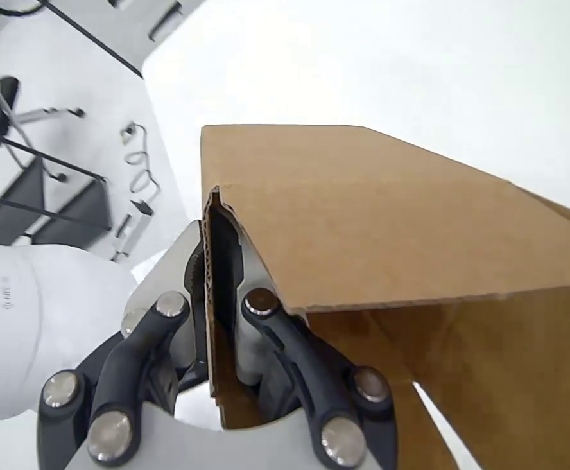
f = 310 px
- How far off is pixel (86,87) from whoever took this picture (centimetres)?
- 184.1 centimetres
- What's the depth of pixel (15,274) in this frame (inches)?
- 12.4 inches
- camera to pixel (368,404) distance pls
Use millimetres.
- 71 millimetres
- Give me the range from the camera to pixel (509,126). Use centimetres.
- 36.6 centimetres
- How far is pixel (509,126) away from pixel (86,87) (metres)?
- 2.327 metres
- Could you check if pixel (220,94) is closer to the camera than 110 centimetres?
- yep
